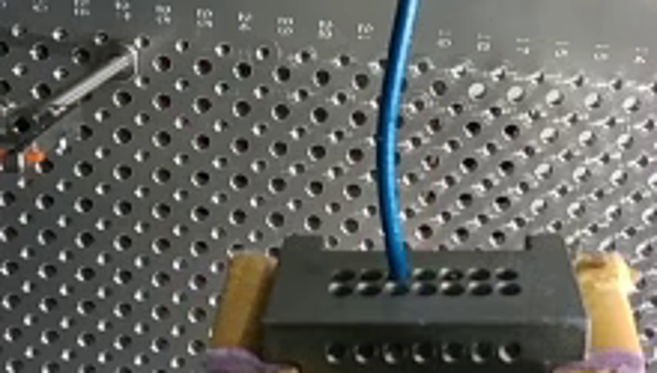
<question>Are the camera and pixel column 542, row 165 less than 8 in apart?</question>
<answer>nope</answer>
<question>What's the distance from my viewpoint to pixel column 103, row 201? In inches, please. Digits only.</question>
<answer>19.2</answer>
<question>So how far away from us is pixel column 195, row 261 in this picture? In inches, please. Digits only.</question>
<answer>19.5</answer>
<question>Estimate the distance from the camera to pixel column 545, row 93. In inches, please. Digits only.</question>
<answer>17.7</answer>
<question>Depth of pixel column 503, row 168 from the viewer? In inches, please. Digits only.</question>
<answer>18.5</answer>
<question>How far away does pixel column 79, row 308 sit from the point where this was shot? In inches, please. Digits only.</question>
<answer>20.1</answer>
<question>Looking at this photo, what's the depth of pixel column 144, row 91? In inches, please. Digits only.</question>
<answer>18.3</answer>
